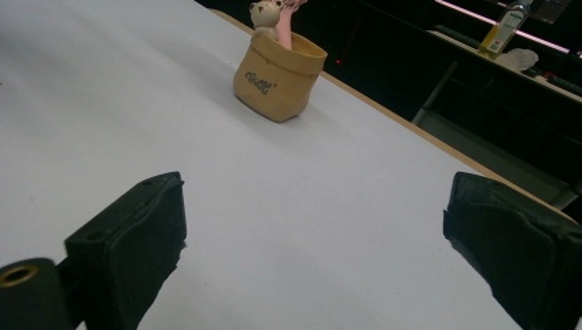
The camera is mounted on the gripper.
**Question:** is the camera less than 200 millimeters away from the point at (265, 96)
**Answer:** no

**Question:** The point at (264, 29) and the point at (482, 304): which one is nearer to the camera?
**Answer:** the point at (482, 304)

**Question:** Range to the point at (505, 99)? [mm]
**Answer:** roughly 1487 millimeters

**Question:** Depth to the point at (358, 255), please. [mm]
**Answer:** roughly 208 millimeters

